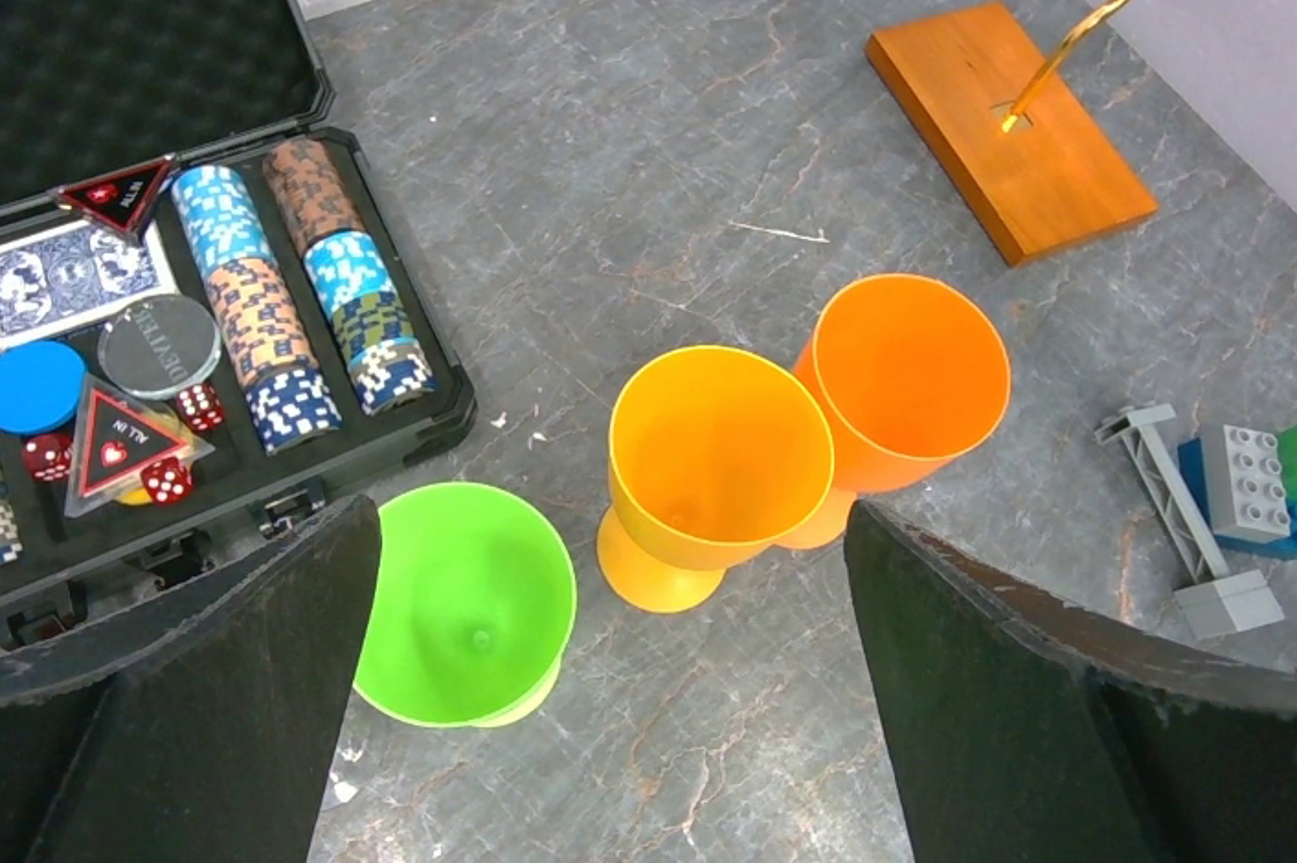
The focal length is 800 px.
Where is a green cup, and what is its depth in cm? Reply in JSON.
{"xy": [474, 582], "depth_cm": 34.2}
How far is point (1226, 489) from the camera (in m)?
0.46
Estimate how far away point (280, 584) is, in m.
0.10
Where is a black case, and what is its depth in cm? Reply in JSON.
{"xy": [21, 87], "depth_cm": 43.0}
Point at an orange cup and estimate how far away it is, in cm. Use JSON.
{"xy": [902, 362], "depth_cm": 36.7}
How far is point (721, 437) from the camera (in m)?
0.36
